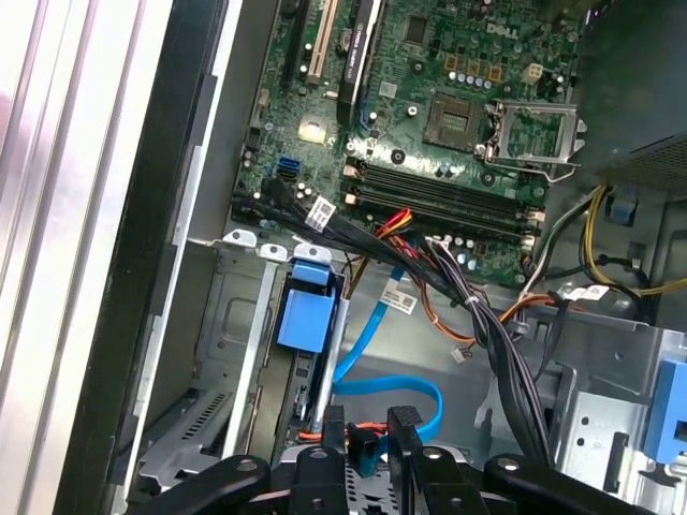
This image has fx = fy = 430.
Hey, which is nearer the camera, the spot at pixel 632,271 or the spot at pixel 370,495? Reply in plain English.
Of the two, the spot at pixel 632,271 and the spot at pixel 370,495, the one nearest the camera is the spot at pixel 370,495.
Of the spot at pixel 505,116 and the spot at pixel 181,250, which sits deeper in the scene? Reply in plain English.
Checking the spot at pixel 505,116 against the spot at pixel 181,250, the farther from the camera turns out to be the spot at pixel 505,116.
At what distance from the camera does the spot at pixel 629,79 appear? Reply in plain English.
From the lens, the spot at pixel 629,79 is about 11.1 inches away.
Could you estimate how far the spot at pixel 166,386 is from the camera? Reply in plain English.
The camera sees the spot at pixel 166,386 at a depth of 10.6 inches.
is the camera less than 20 inches away from the spot at pixel 468,112
Yep.
How far is the spot at pixel 468,112 from the spot at pixel 370,495? Reply in plain English.
Straight-line distance, the spot at pixel 468,112 to the spot at pixel 370,495: 11.4 inches.
